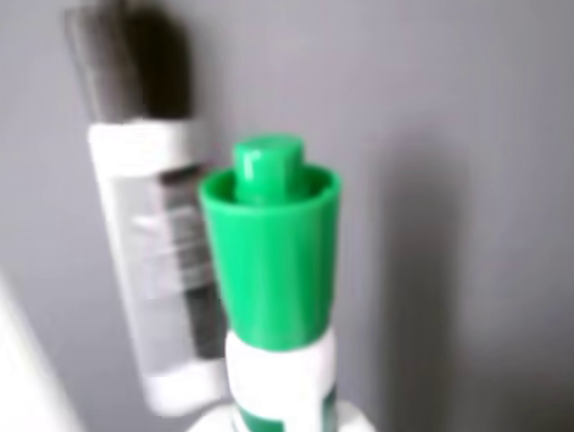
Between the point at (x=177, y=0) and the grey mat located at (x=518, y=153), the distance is 3.2 in.
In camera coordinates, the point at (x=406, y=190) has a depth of 3.7 in.
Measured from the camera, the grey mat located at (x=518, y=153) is 3.1 in away.
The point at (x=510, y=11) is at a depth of 2.7 in.
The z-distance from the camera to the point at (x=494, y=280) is 3.6 in.
